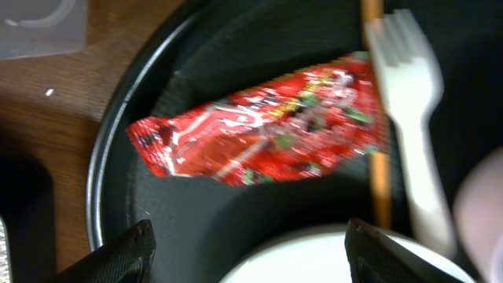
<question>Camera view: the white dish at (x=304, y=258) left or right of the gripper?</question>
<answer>right</answer>
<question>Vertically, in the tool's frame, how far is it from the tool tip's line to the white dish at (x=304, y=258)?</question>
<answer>down by 2.6 inches</answer>
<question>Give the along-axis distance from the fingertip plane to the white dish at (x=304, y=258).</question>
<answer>1.6 inches</answer>
